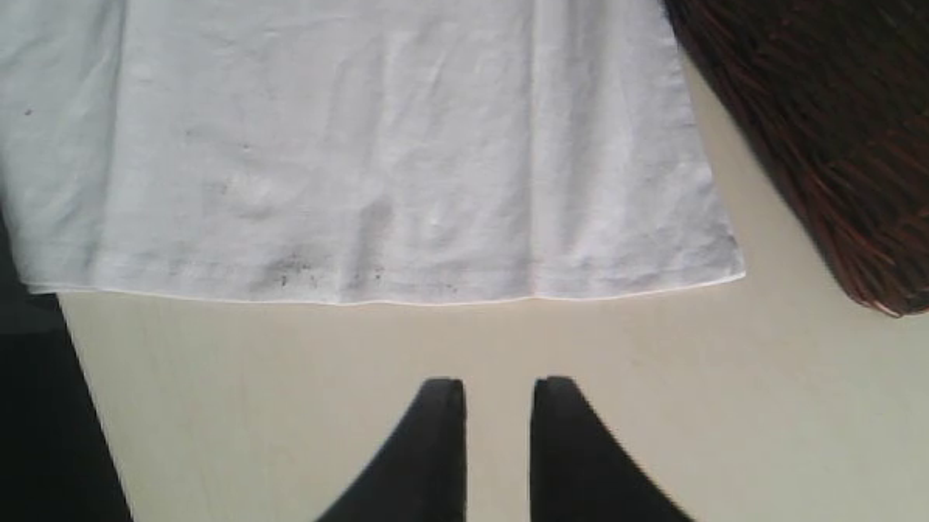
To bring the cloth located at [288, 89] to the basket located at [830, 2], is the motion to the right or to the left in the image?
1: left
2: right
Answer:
2
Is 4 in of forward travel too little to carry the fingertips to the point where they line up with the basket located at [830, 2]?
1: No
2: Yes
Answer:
2
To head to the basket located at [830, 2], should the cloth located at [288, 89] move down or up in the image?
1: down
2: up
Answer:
2
